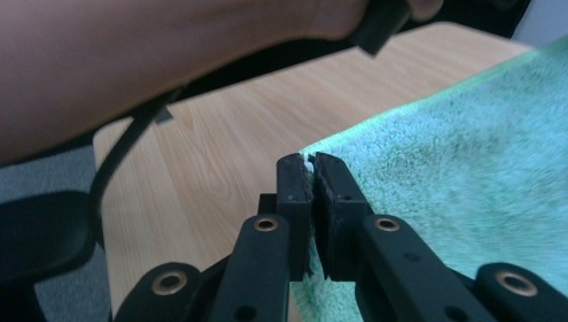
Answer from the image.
camera depth of the spot at <302, 270> ... 3 inches
the spot at <375, 223> distance to camera ... 3 inches
the spot at <346, 101> depth estimate ... 14 inches
Euclidean the spot at <157, 247>–the spot at <71, 236> ... 4 inches
